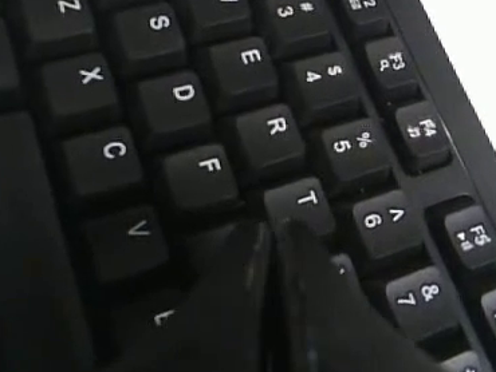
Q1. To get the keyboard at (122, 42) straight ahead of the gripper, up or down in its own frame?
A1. Up.

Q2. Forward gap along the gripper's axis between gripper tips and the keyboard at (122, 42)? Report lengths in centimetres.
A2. Roughly 5.1 centimetres.

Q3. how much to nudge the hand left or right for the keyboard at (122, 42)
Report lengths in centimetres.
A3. Left 3.4 centimetres.

